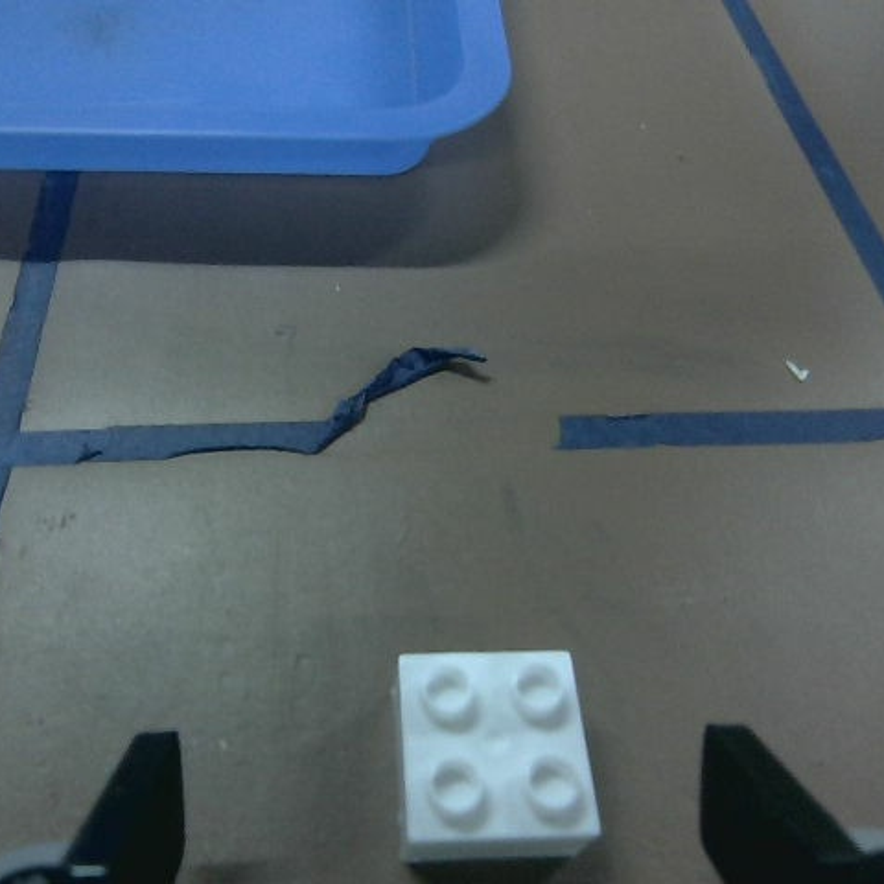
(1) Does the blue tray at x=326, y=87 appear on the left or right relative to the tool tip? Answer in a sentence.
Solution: To line up with the blue tray at x=326, y=87, the gripper must shift left.
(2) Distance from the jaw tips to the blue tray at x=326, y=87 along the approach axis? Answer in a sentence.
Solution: Along where the gripper points, the separation between its tips and the blue tray at x=326, y=87 is 149 mm.
